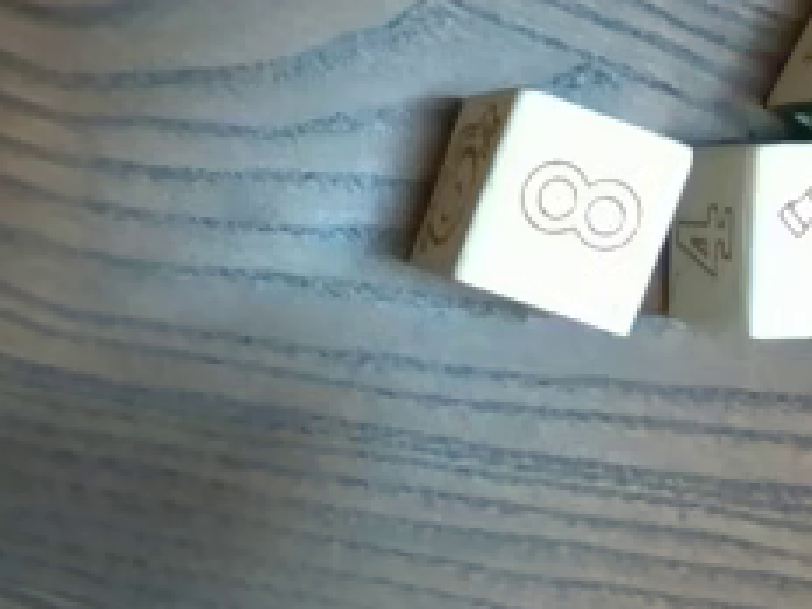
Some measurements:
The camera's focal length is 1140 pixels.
the whitish football cube seen at column 561, row 176 distance from lens ... 17 cm
the whitish football cube seen at column 561, row 176 width estimate ... 4 cm
